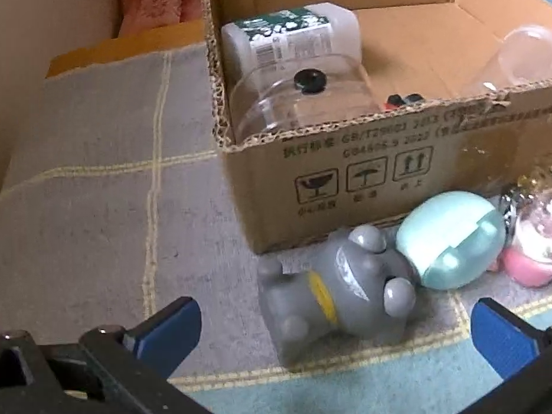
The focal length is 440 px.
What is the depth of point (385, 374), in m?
0.190
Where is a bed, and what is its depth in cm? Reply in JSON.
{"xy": [105, 168], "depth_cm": 26.8}
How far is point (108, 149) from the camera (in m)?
0.280
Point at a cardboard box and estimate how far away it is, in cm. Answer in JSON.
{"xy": [401, 150], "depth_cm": 20.3}
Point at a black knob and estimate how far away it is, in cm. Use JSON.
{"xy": [311, 81], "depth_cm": 18.9}
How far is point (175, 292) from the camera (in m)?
0.213
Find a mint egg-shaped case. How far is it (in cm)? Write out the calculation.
Location: (448, 239)
Edges: (427, 200), (480, 276)
Size in the image = √((480 − 427)² + (276 − 200)²) = 93 px
Real size ≈ 4.8 cm
Distance from the camera = focal length × real size / size in the image = 440 × 4.8 / 93 = 22.7 cm
